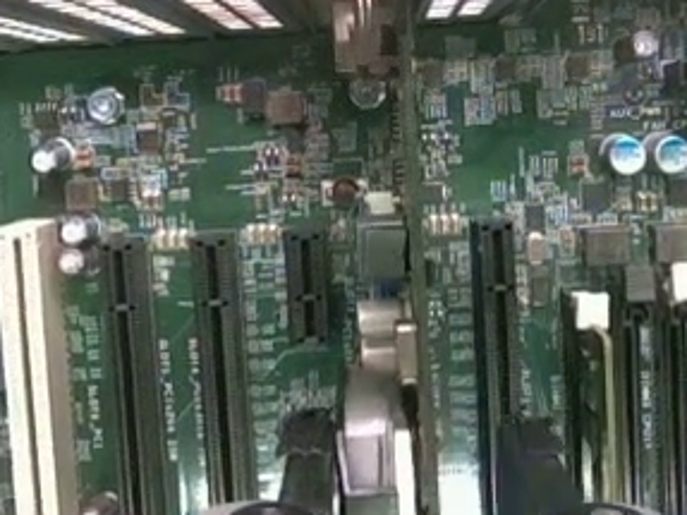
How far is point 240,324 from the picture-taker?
0.216m

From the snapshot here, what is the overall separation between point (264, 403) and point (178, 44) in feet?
0.274

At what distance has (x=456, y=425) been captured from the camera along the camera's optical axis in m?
0.217

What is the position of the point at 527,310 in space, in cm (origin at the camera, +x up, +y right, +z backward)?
(-1.2, 4.2, -21.3)

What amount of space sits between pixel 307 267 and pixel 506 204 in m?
0.046

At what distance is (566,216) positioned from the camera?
0.210m

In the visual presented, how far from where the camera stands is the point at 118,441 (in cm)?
22.0

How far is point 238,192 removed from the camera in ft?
0.699

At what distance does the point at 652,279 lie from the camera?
19.5 cm

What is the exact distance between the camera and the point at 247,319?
217mm

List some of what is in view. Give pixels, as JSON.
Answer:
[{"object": "gpu", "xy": [377, 377]}]

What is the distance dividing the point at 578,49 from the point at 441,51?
30 millimetres

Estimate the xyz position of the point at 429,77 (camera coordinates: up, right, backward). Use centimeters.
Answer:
(4.0, 1.9, -20.8)

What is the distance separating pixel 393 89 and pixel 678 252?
72 mm

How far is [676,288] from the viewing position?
0.193 m
